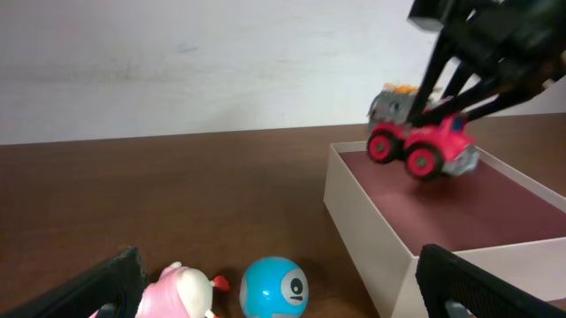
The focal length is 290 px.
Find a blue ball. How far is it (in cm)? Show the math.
Pixel: (274, 290)
Opposite edges: (240, 287), (308, 287)
Apparent span = 308 - 240 = 68 px
Actual span ≈ 5.5 cm
Depth = focal length * actual span / apparent span = 290 * 5.5 / 68 = 23.5 cm
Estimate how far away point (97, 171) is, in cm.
46.6
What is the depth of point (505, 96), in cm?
23.1
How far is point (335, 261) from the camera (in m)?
0.318
